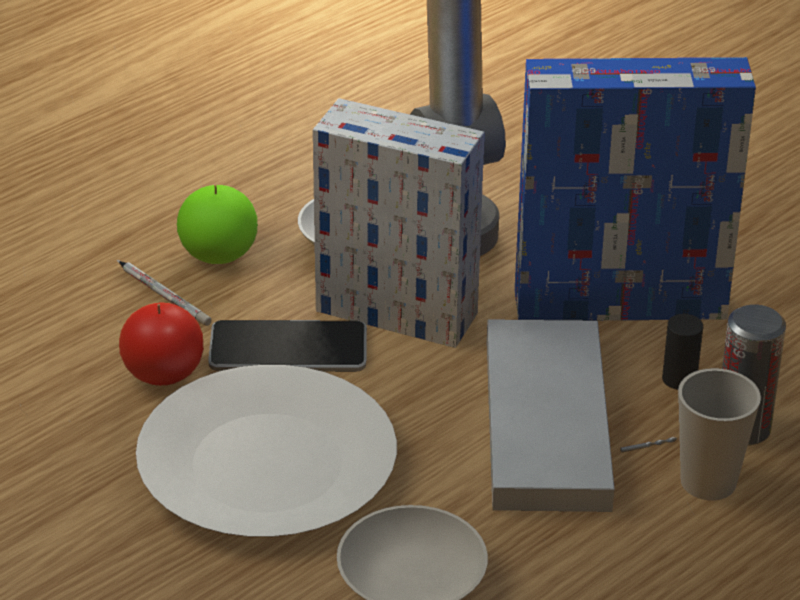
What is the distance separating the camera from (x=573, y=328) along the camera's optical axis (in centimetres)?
220.1

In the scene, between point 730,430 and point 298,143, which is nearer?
point 730,430

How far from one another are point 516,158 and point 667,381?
420 millimetres

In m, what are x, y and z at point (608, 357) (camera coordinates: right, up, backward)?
(0.207, -0.057, -2.211)

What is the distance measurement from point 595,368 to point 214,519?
16.10 inches

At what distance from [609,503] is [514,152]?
59.6 cm

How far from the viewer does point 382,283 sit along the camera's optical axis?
2.209m

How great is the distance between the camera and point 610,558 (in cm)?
198.4

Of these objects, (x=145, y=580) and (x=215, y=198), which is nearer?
(x=145, y=580)

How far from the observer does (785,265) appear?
233.6 centimetres

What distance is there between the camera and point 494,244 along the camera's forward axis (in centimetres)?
235.0

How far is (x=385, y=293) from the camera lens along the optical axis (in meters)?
2.215

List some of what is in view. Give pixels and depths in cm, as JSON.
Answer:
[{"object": "phone", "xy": [289, 344], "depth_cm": 221.0}, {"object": "box", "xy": [631, 187], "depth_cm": 215.9}]

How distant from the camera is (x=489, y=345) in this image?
85.74 inches

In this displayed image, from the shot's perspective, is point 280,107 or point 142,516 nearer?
point 142,516

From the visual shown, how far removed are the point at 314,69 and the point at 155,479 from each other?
758mm

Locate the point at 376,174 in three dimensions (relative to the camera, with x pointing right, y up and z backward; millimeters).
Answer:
(-23, 120, -2133)

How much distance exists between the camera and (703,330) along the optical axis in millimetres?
2247
